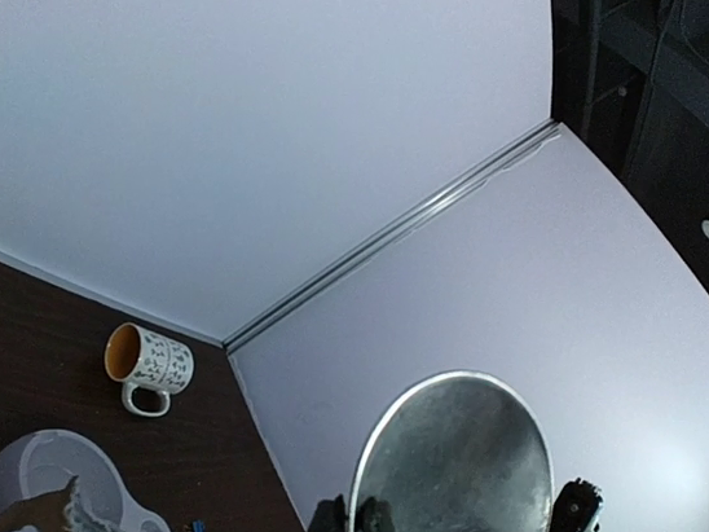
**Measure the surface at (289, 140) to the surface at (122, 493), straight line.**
In the real scene, the surface at (289, 140) and the surface at (122, 493) are separated by 540 mm, point to point.

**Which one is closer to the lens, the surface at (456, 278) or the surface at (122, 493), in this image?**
Between the surface at (456, 278) and the surface at (122, 493), the lens is nearest to the surface at (122, 493).

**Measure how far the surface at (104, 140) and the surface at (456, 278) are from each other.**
Going straight from the surface at (104, 140) to the surface at (456, 278) covers 700 mm.

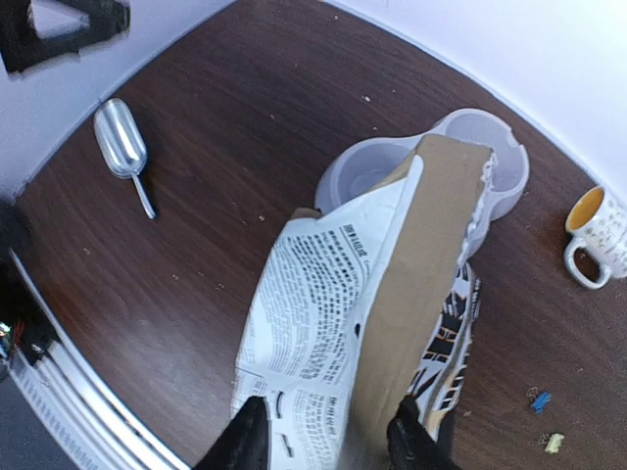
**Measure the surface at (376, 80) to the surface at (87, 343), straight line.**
In the real scene, the surface at (376, 80) and the surface at (87, 343) are separated by 553 mm, point to point.

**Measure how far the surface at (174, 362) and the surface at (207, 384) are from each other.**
Going straight from the surface at (174, 362) to the surface at (207, 384) covers 45 mm.

